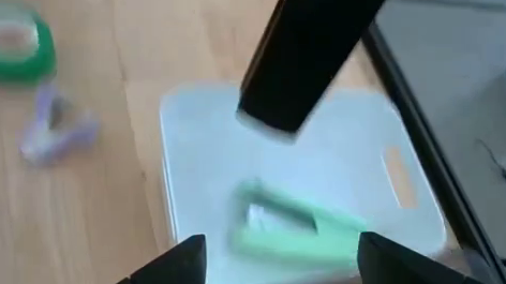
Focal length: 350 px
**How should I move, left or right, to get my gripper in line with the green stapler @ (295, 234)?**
Looks like right.

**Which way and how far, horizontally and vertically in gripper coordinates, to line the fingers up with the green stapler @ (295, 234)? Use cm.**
It's 2.5 cm to the right and 7.0 cm down.

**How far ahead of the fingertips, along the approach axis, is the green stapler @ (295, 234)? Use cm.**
Roughly 13.8 cm ahead of the tips.

